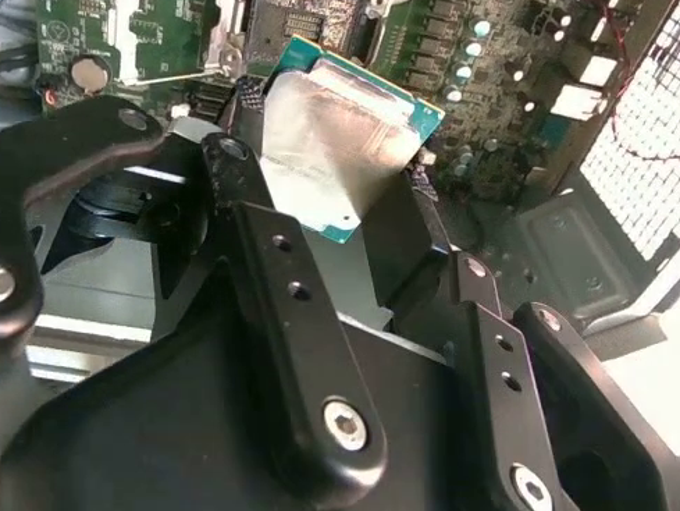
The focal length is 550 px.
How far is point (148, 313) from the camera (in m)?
0.236
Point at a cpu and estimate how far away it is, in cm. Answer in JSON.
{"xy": [341, 155], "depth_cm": 14.7}
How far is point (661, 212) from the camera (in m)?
0.241
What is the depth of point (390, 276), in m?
0.133
